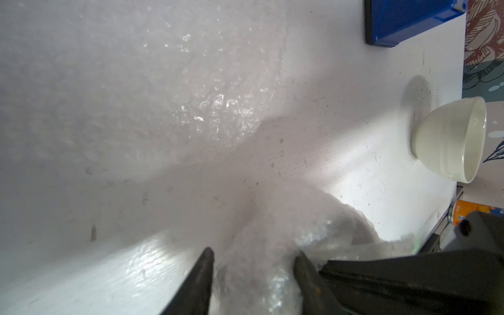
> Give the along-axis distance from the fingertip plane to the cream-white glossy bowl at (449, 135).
Something like 15.8 centimetres.
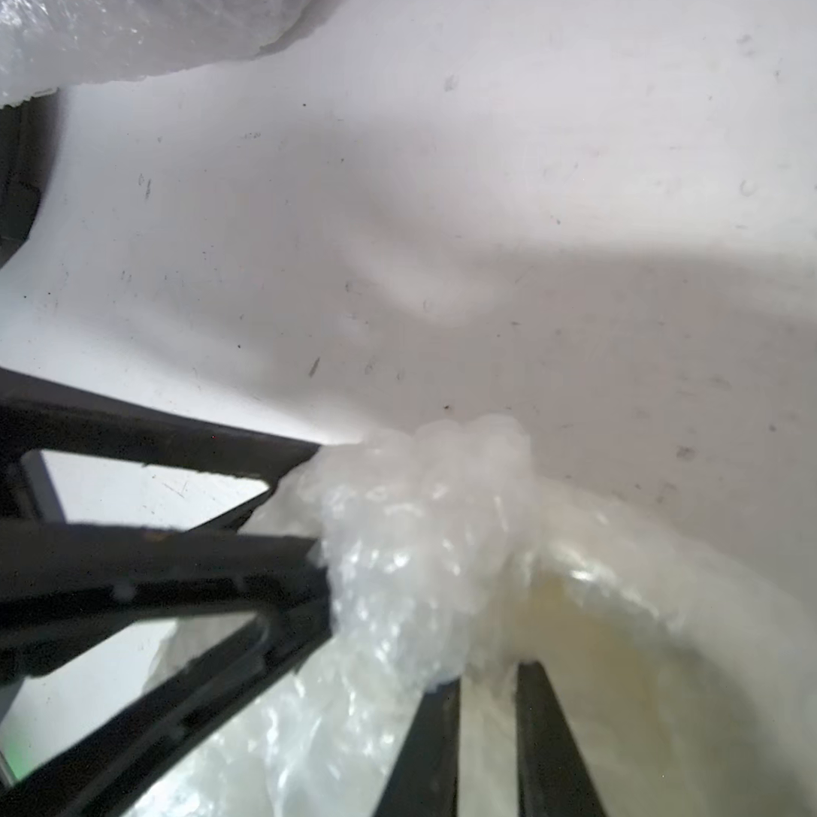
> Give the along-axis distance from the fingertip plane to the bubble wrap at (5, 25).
Something like 13.2 centimetres.
